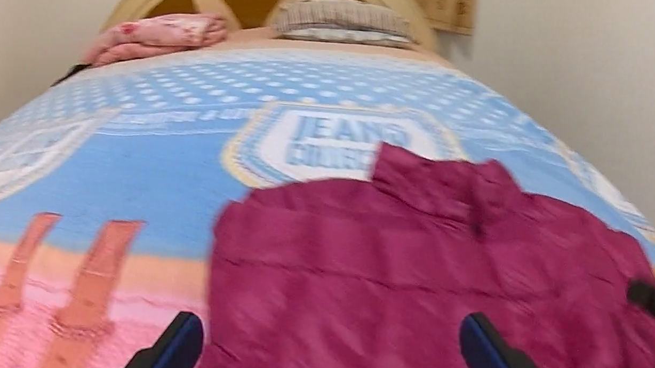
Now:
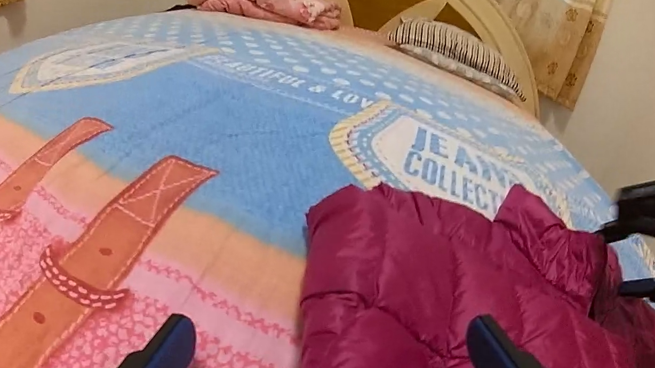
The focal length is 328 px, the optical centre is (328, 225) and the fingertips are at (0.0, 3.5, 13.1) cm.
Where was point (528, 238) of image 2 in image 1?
[395, 183]
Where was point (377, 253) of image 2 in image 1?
[248, 243]
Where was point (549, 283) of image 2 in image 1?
[421, 214]
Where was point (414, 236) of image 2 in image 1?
[281, 221]
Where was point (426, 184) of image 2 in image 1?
[309, 169]
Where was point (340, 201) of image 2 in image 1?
[220, 217]
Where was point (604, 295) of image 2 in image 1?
[485, 208]
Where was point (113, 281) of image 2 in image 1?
[101, 319]
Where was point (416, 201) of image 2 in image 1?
[286, 191]
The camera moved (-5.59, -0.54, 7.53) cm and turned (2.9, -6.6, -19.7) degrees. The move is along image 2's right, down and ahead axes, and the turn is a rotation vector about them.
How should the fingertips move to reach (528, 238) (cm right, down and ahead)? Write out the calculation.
Match in image 1: (395, 183)
Lens distortion: too large to triangulate
Estimated depth ≈ 23.8 cm
Right of the camera ≈ 16.7 cm
Down from the camera ≈ 1.1 cm
From the fingertips = (right, down, depth) − fingertips = (16.7, 1.1, 23.8) − (0.0, 3.5, 13.1) = (16.7, -2.4, 10.7) cm
Would the fingertips close on that exact spot? no
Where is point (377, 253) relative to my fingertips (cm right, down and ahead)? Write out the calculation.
Match in image 1: (248, 243)
Lens distortion: small
With the camera's turn undone = (248, 243) rotated by (-2.9, 6.6, 19.7) degrees = (282, 238)
Disparity in x = 282 − 377 = -95 px
Pixels from centre = 282 − 328 = -46 px
Depth = (focal length × move right − pixels from centre × move ahead) ÷ disparity = (328 × (-5.59) − (-46) × 7.53) ÷ (-95) = (-1833.52 − (-346.38)) ÷ (-95) = -1487.14 ÷ (-95) = 15.7 cm
Right of the camera = (x − centre x) × depth ÷ focal length = (377 − 328) × 15.7 ÷ 328 = 2.3 cm
Down from the camera = (y − centre y) × depth ÷ focal length = (253 − 225) × 15.7 ÷ 328 = 1.3 cm
From the fingertips = (right, down, depth) − fingertips = (2.3, 1.3, 15.7) − (0.0, 3.5, 13.1) = (2.3, -2.2, 2.6) cm
Would the fingertips close on that exact spot? no
